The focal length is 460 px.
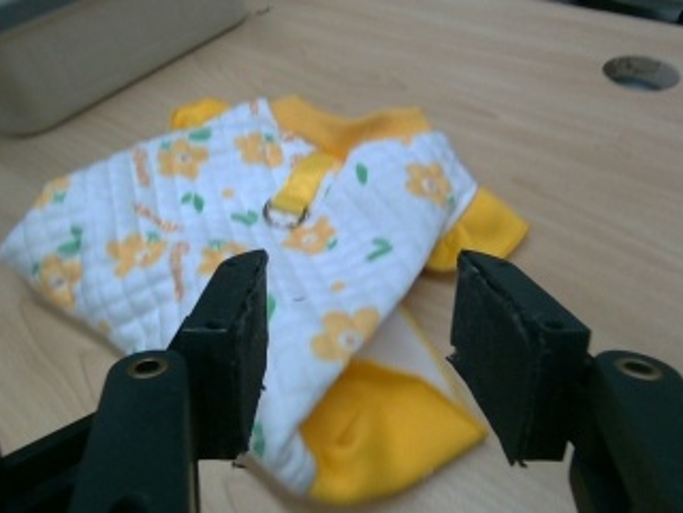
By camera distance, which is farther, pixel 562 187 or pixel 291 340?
pixel 562 187

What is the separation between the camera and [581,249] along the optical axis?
0.790 feet

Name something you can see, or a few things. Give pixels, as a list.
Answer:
- metal ring (284, 219)

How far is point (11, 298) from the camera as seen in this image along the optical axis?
0.789 ft

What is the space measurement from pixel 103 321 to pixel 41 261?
4.5 centimetres

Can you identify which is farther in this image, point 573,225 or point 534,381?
point 573,225

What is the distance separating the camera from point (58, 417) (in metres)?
0.197

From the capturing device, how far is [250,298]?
3.30 inches

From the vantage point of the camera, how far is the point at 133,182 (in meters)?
0.246

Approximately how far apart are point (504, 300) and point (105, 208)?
211 mm

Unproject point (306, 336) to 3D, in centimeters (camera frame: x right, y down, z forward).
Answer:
(-1.3, 3.0, 17.4)

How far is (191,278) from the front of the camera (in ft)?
0.690

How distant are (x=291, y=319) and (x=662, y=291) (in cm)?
17.5

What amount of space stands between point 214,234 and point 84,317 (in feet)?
0.243

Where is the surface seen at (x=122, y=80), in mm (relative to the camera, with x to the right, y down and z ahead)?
(-176, -141, 363)

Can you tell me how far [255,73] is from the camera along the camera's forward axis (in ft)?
1.224

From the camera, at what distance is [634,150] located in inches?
11.28

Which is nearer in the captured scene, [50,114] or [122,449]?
[122,449]
